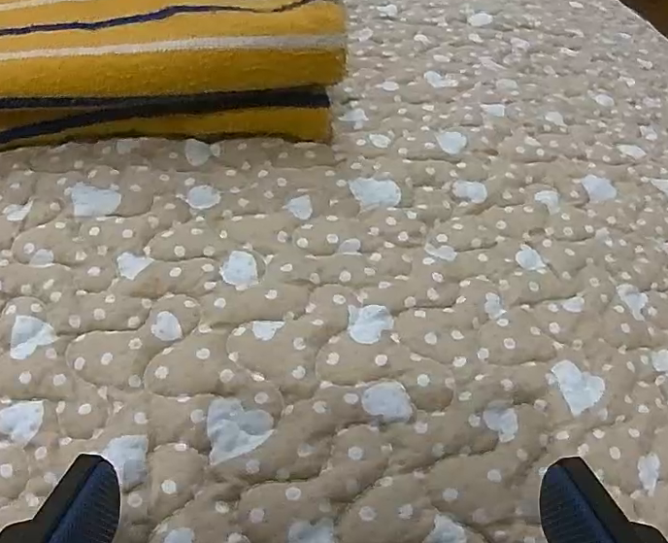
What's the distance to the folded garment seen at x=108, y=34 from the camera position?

Approximately 19.3 cm.

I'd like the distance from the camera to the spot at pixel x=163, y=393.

Approximately 14.5 cm.

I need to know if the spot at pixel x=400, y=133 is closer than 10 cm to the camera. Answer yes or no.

No.

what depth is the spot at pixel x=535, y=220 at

Approximately 20.8 cm.

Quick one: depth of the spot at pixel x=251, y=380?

Approximately 15.0 cm.

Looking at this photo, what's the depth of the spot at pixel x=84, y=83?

Approximately 18.3 cm.

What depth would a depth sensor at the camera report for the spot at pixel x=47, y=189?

Approximately 19.1 cm.

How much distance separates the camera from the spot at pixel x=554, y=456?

Approximately 14.4 cm.

